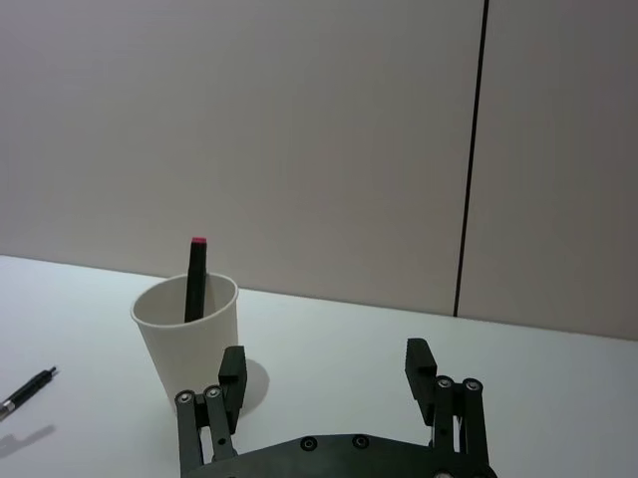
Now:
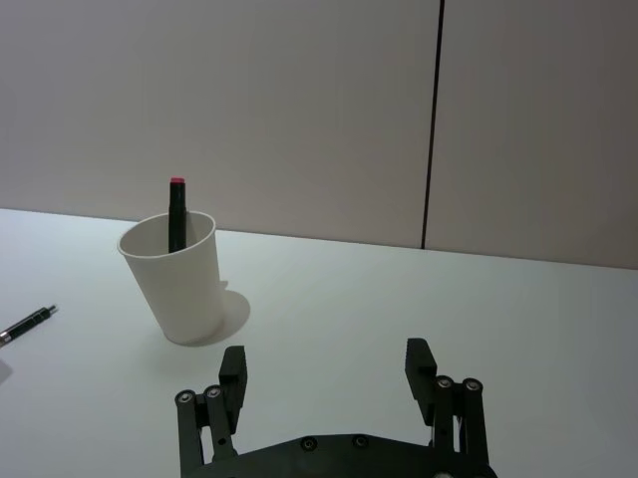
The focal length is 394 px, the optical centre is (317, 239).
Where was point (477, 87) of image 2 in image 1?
[514, 149]
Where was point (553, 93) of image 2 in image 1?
[599, 156]
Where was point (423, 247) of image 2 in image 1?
[455, 314]
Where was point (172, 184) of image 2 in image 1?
[193, 244]
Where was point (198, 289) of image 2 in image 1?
[215, 361]
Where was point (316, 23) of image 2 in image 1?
[347, 85]
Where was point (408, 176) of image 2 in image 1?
[440, 239]
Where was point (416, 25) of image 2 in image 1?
[450, 88]
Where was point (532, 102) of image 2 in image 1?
[576, 165]
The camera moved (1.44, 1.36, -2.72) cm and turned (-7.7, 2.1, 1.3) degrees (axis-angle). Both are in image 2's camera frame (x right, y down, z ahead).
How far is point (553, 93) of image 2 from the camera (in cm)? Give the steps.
Match in image 1: (599, 156)
Lens distortion: small
Without the rotation = (599, 156) rotated by (7.7, -2.1, -1.3) degrees = (586, 95)
Parallax in x = 586 − 553 = 33 px
Pixels from centre = 586 − 317 = 269 px
Depth = (focal length × move right − pixels from centre × move ahead) ÷ parallax = (394 × 1.44 − 269 × (-2.72)) ÷ 33 = (567.36 − (-731.68)) ÷ 33 = 1299.04 ÷ 33 = 39.4 cm
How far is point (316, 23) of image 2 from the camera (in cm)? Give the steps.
Match in image 1: (347, 85)
Lens distortion: small
Without the rotation = (347, 85) rotated by (7.7, -2.1, -1.3) degrees = (330, 20)
Parallax in x = 330 − 316 = 14 px
Pixels from centre = 330 − 317 = 13 px
Depth = (focal length × move right − pixels from centre × move ahead) ÷ parallax = (394 × 1.44 − 13 × (-2.72)) ÷ 14 = (567.36 − (-35.36)) ÷ 14 = 602.72 ÷ 14 = 43.1 cm
